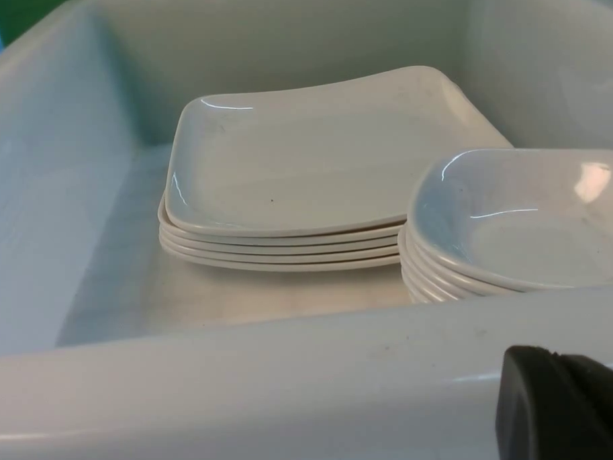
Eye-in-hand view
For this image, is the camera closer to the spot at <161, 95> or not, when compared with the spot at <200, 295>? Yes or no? No
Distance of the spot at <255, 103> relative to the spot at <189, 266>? 0.183 metres
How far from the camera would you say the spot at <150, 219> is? 0.470 metres
